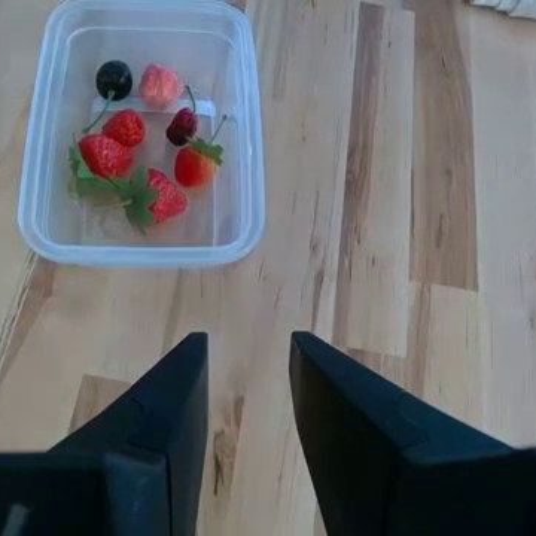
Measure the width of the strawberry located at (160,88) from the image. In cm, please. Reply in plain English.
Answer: The true width of the strawberry located at (160,88) is 2.6 cm.
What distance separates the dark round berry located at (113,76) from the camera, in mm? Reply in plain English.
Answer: The dark round berry located at (113,76) is at a depth of 313 mm.
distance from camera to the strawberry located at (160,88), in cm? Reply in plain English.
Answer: The camera sees the strawberry located at (160,88) at a depth of 31.0 cm.
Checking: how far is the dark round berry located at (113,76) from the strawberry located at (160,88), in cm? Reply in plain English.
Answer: A string stretched from the dark round berry located at (113,76) to the strawberry located at (160,88) would measure 3.2 cm.
